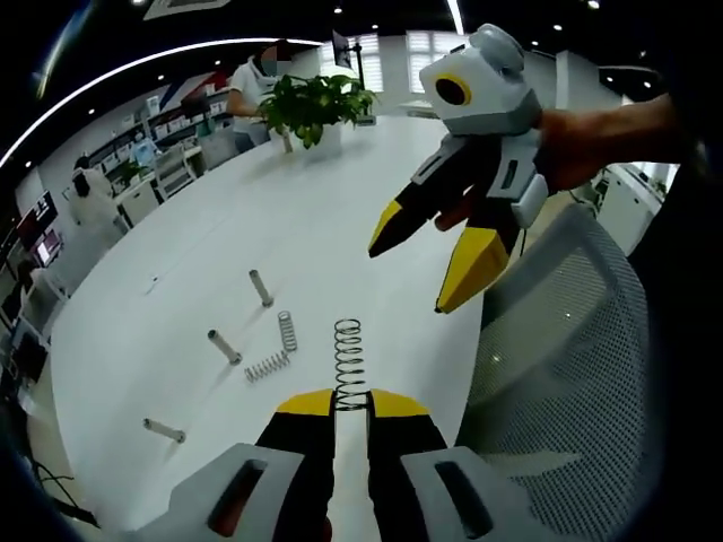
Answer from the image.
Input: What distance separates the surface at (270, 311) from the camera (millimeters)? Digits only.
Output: 301
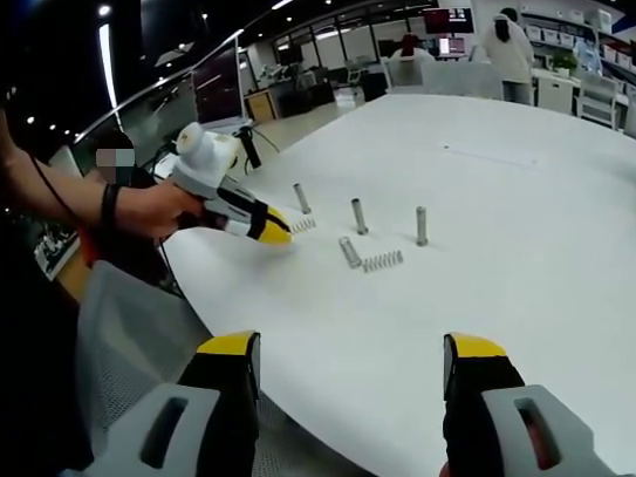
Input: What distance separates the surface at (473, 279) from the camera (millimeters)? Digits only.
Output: 246
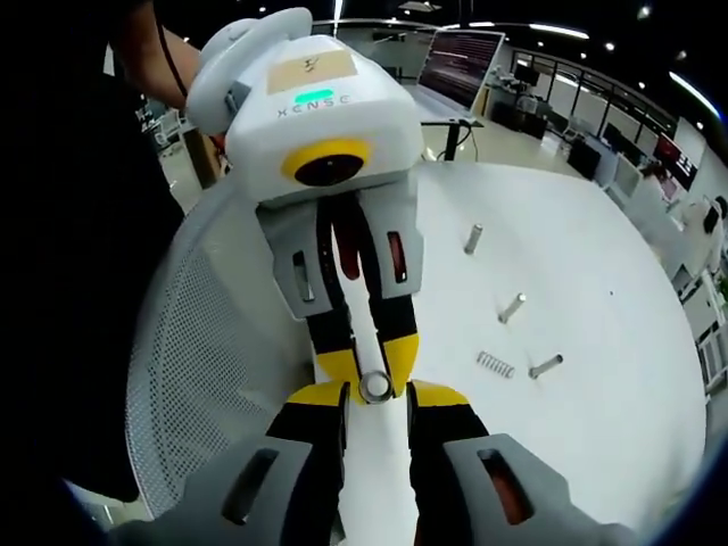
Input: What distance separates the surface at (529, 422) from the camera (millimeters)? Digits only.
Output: 209
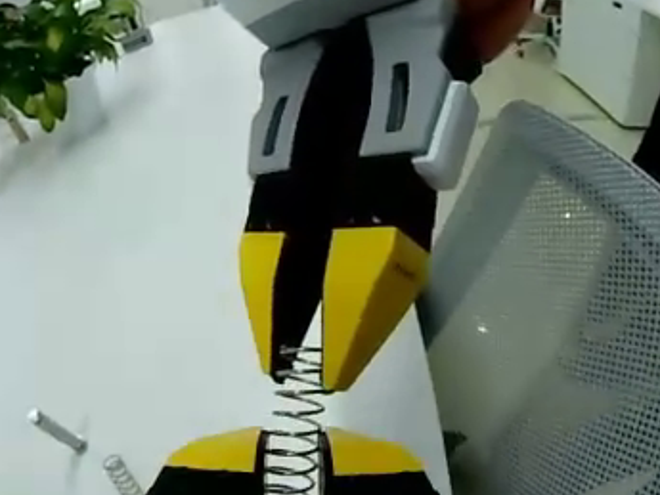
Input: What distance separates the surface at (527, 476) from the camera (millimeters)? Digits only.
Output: 216
